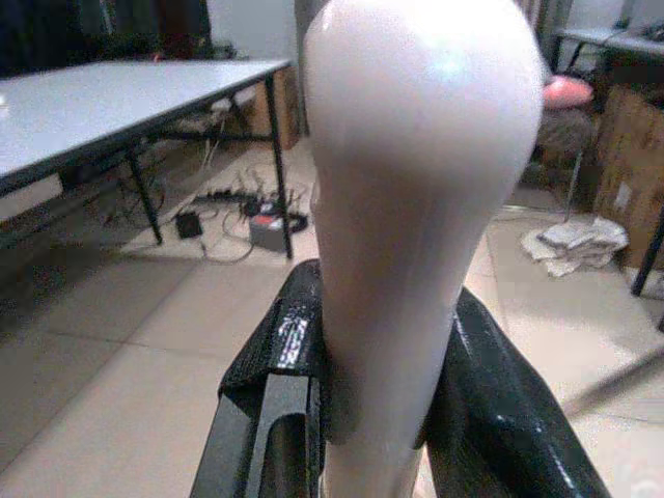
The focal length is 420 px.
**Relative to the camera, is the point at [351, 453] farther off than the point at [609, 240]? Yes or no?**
No.

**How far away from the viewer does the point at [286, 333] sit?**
6.3 cm.

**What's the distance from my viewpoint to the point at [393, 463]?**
7.8 cm.

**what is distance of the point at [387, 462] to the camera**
7.7 cm.

